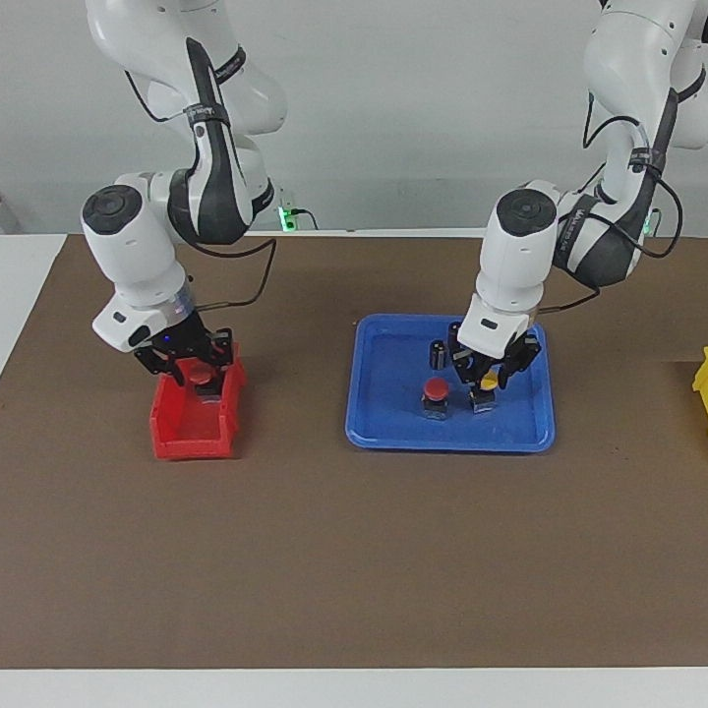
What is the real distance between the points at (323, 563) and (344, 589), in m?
0.048
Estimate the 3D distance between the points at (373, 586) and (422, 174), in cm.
135.9
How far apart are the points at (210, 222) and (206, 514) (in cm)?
43.0
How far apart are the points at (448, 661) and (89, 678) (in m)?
0.459
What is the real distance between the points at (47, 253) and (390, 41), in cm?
95.2
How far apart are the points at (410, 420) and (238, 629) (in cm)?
39.0
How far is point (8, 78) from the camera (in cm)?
157.0
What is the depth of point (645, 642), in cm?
80.2
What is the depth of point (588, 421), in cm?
100.2
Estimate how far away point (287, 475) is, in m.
0.939
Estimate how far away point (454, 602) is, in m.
0.837
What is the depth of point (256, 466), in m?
0.945
